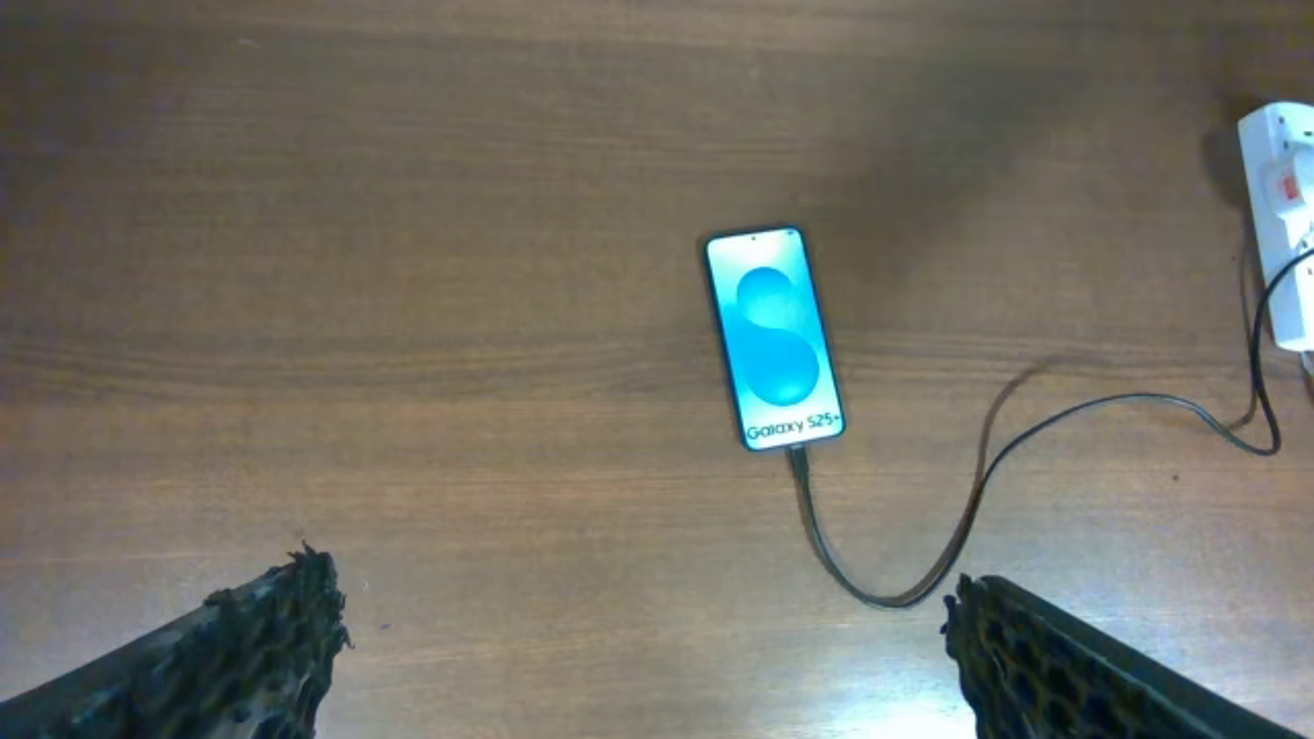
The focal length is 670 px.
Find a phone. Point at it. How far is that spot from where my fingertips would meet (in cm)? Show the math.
Where the fingertips would meet: at (650, 606), depth ≈ 9.5 cm
Phone: at (760, 269), depth ≈ 49.2 cm
Ahead = object depth − fingertip depth = 49.2 − 9.5 = 39.7 cm
Right of the fingertips ≈ 7.7 cm
Down from the fingertips ≈ -10.8 cm
Straight-line distance = √(ahead² + right² + down²) = √(39.7² + 7.7² + (-10.8)²) = 41.9 cm
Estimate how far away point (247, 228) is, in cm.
46.0
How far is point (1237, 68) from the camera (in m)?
0.589
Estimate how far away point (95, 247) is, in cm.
44.5
